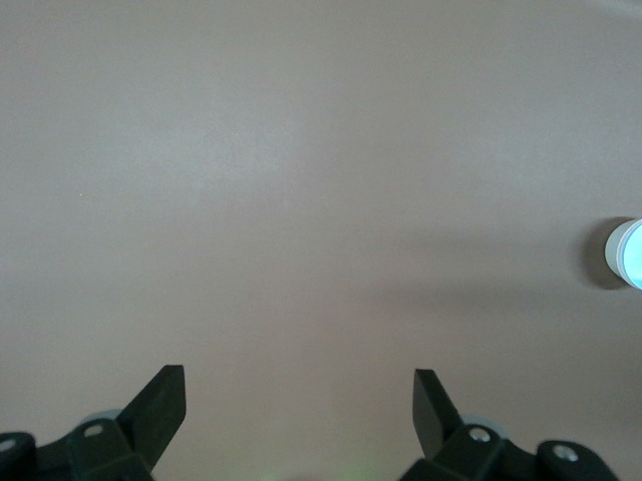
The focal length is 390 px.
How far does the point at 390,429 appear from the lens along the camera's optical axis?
680 millimetres

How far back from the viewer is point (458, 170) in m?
0.622

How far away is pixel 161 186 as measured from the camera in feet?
2.106

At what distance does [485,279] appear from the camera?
64.2 centimetres

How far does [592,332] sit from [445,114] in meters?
0.437

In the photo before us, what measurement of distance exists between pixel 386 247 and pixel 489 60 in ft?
1.083

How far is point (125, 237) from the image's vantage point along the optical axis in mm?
656

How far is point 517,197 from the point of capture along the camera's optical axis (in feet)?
2.045

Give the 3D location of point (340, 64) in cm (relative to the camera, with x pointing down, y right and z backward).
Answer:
(-28.2, 2.6, -60.6)

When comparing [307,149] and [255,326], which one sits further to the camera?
[255,326]

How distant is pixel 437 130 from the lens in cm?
61.4

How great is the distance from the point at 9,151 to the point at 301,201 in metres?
0.494

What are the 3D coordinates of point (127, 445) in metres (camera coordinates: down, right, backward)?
(0.058, -0.056, -0.111)

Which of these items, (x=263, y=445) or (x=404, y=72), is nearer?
(x=404, y=72)

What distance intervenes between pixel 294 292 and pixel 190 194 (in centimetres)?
23.7

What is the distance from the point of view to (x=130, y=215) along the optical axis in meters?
0.650

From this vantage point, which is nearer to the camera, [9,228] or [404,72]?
[404,72]
